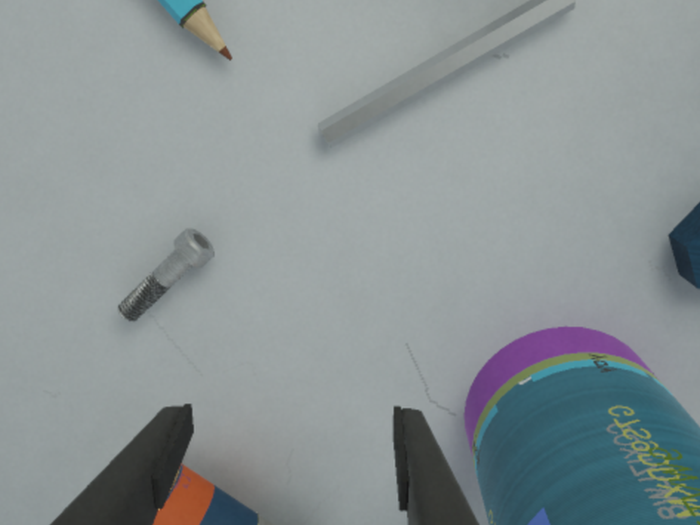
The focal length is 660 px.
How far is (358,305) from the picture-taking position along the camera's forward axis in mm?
168

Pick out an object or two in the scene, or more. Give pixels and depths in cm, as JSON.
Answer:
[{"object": "bolt", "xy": [167, 272], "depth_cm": 15.8}]

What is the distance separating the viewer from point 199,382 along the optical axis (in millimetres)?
176

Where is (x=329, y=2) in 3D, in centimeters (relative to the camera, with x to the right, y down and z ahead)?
(-0.4, -5.6, 14.5)

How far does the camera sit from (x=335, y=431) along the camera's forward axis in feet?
0.590

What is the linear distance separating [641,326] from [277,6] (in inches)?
4.63

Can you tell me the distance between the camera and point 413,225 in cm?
16.1

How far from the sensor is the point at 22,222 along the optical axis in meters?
0.162

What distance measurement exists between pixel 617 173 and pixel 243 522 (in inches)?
5.06

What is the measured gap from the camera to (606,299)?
166 millimetres

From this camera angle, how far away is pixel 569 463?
121mm

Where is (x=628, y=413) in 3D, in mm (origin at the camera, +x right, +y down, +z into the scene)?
(55, 30, 129)

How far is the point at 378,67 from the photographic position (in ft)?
0.489
